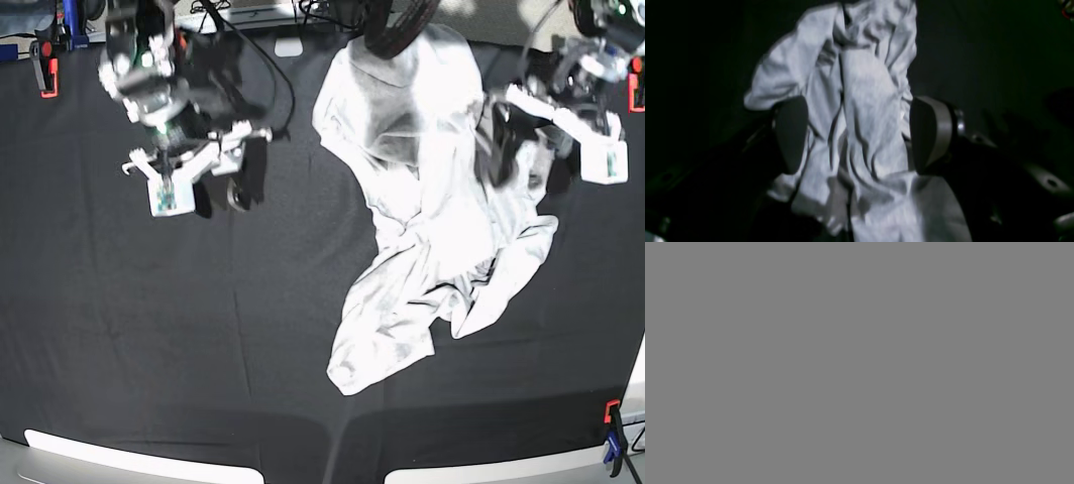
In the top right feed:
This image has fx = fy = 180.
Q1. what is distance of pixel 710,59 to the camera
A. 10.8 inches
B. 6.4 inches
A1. A

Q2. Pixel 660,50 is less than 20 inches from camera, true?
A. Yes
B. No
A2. A

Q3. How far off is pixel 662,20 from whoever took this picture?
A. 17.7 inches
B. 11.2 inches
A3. B

